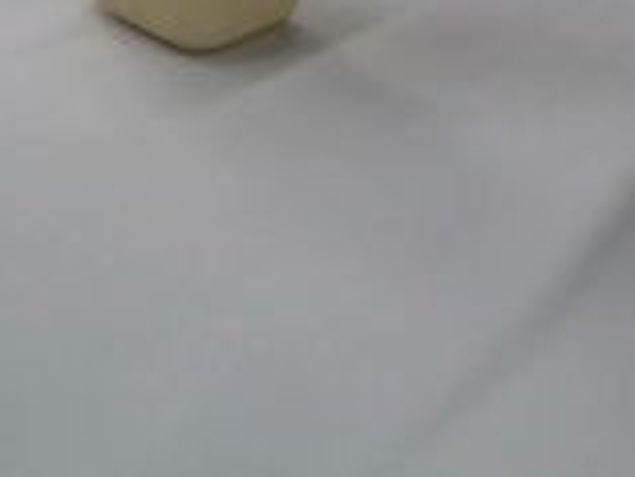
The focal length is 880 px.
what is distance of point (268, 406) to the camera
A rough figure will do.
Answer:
0.23 m, roughly.
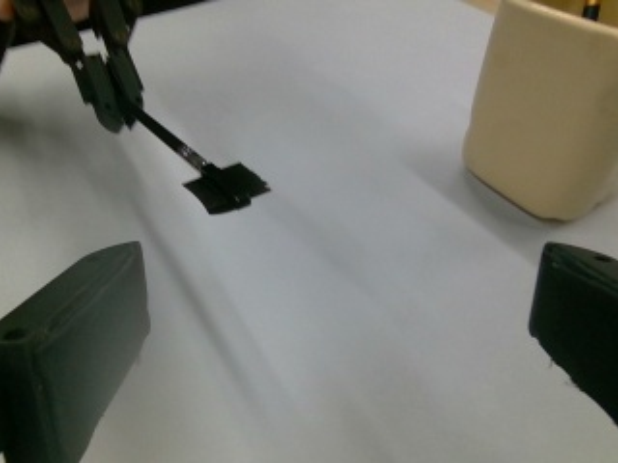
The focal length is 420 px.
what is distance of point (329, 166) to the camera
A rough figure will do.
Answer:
0.29 m, roughly.
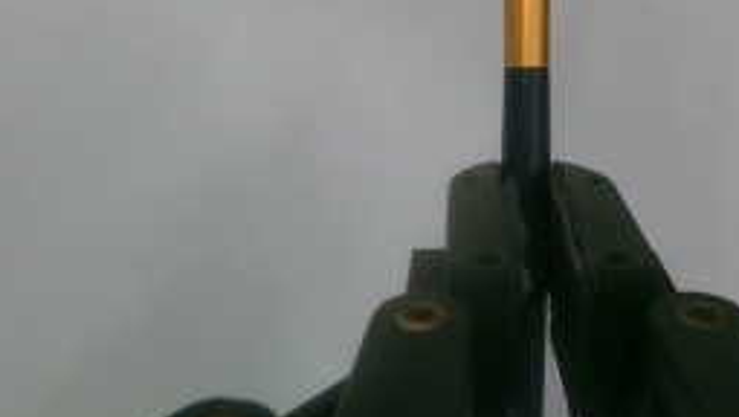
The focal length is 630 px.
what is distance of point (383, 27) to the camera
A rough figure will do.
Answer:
0.20 m, roughly.
